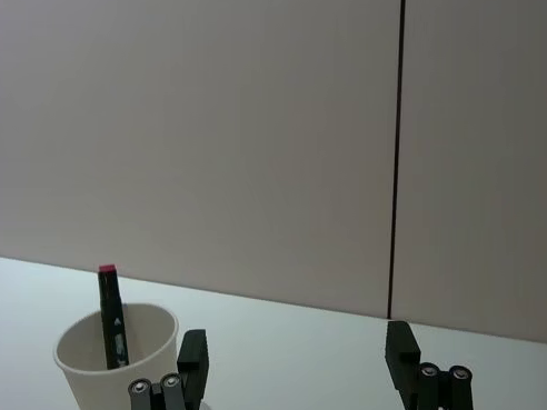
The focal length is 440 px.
Tell me the distance from the camera to the spot at pixel 87,171. Give it in centimetres.
It's about 59.6cm away.
What depth would a depth sensor at the camera report for the spot at pixel 328,188 in centimetres?
Somewhere near 48.5cm.
hey which is further back, the spot at pixel 111,329 or the spot at pixel 529,238
The more distant is the spot at pixel 529,238.
